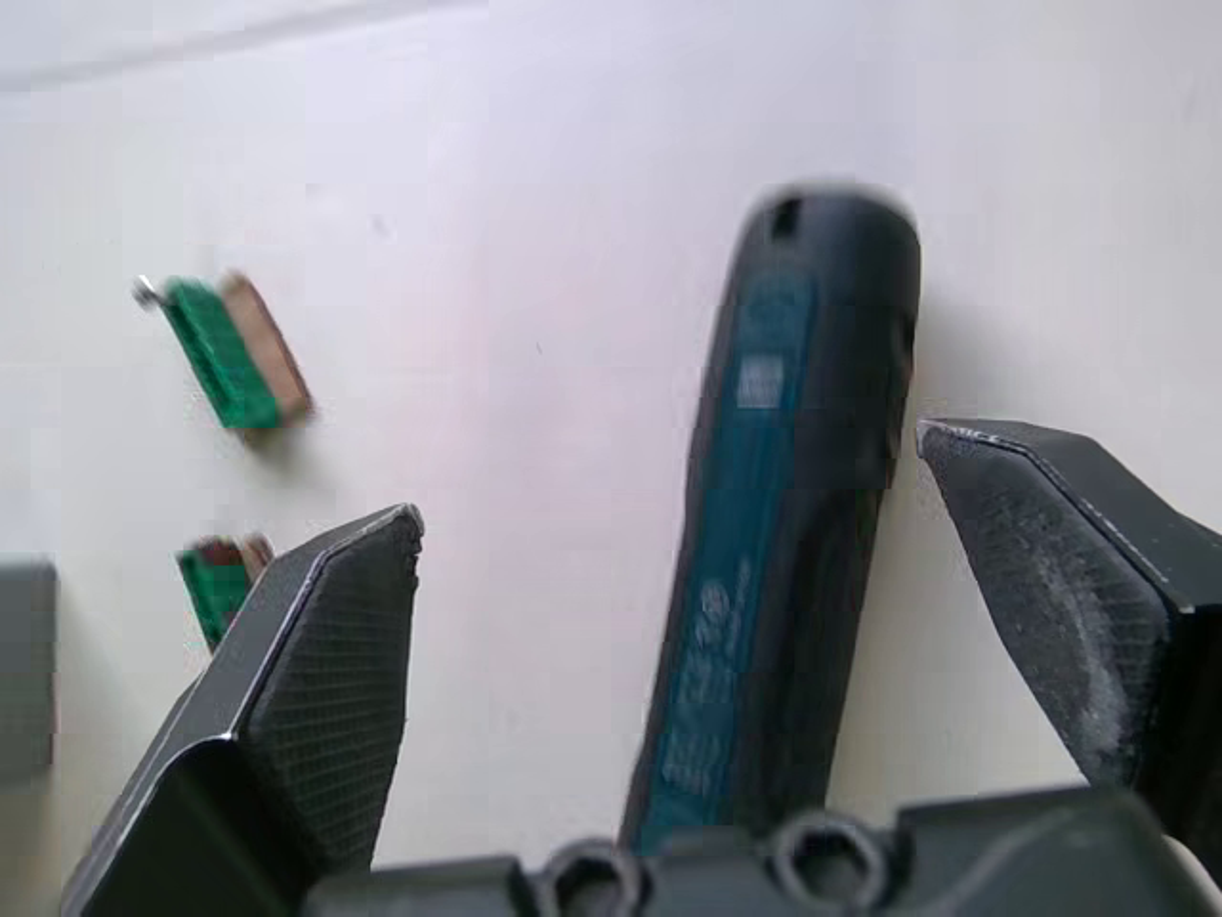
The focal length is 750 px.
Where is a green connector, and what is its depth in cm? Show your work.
Position in the image: (197, 314)
Edge pixels: (178, 279), (257, 428)
Apparent size = sqrt((257 - 178)**2 + (428 - 279)**2) = 169 px
True size ~ 4.3 cm
Depth = focal length * true size / apparent size = 750 * 4.3 / 169 = 19.1 cm
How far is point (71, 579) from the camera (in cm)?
19.7
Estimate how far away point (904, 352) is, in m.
0.127
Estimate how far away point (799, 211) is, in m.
0.127
